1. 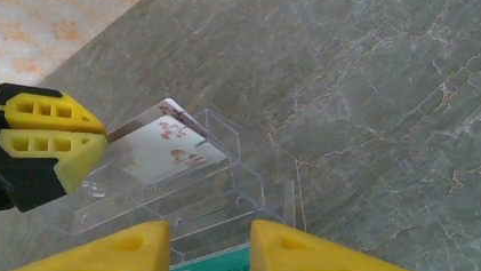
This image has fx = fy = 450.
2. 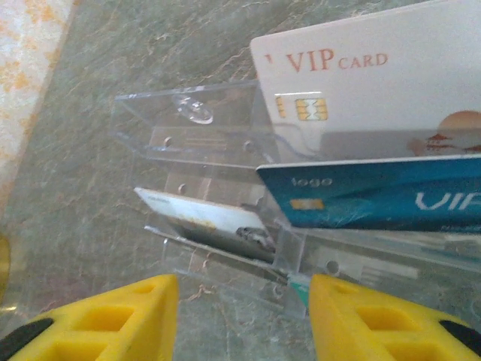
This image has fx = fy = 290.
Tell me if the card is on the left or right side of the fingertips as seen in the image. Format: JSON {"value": "right"}
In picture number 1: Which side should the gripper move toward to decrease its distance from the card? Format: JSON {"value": "left"}
